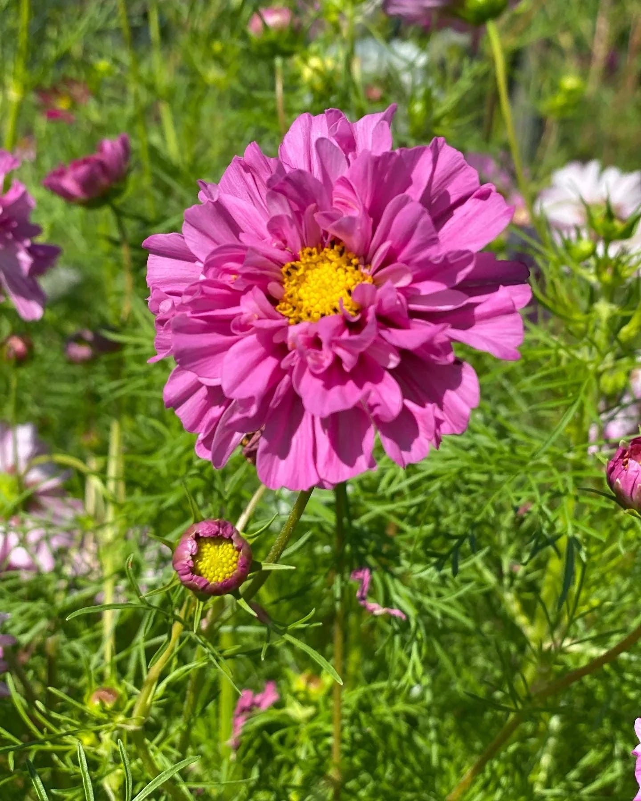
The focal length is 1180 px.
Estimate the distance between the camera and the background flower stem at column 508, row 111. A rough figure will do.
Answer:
approx. 14 inches
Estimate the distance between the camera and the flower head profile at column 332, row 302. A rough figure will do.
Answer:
approx. 9 inches
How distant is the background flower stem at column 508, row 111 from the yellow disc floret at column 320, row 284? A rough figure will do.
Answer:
approx. 6 inches
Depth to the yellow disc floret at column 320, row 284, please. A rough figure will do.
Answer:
approx. 9 inches
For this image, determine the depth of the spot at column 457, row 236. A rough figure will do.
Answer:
approx. 9 inches
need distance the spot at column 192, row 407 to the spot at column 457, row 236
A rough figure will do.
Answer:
approx. 2 inches
